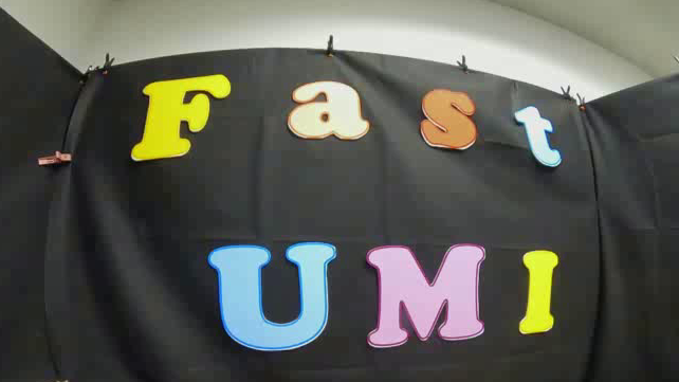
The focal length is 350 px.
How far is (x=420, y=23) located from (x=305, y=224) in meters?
1.039

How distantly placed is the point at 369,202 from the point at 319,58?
580 mm

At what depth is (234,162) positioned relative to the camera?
0.914 m

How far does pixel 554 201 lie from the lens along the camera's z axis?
1.012 meters

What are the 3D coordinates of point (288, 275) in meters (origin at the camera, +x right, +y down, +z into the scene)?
(-0.133, 0.246, 0.838)

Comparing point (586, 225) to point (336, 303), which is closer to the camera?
point (336, 303)

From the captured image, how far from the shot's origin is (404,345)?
2.678ft

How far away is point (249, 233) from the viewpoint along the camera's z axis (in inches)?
33.83

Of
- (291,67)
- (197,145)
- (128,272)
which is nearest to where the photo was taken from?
(128,272)

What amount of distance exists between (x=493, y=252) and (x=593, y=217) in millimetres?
526

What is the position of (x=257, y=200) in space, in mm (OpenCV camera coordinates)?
(-218, 24, 890)

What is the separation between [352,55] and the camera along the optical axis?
1.085 metres

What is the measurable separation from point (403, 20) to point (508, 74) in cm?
46.5

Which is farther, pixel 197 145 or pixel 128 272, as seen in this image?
pixel 197 145

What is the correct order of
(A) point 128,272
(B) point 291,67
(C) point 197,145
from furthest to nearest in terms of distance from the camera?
(B) point 291,67 → (C) point 197,145 → (A) point 128,272

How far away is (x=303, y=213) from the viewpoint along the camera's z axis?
895 millimetres

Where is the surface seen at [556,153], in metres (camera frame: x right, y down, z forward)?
(0.781, -0.203, 1.052)

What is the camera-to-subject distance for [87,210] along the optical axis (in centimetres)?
77.9

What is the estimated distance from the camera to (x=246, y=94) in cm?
98.5

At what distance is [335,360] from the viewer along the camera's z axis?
30.76 inches

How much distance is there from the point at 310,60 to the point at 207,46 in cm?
37.5

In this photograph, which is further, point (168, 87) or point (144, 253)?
point (168, 87)

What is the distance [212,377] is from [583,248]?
130.6 cm
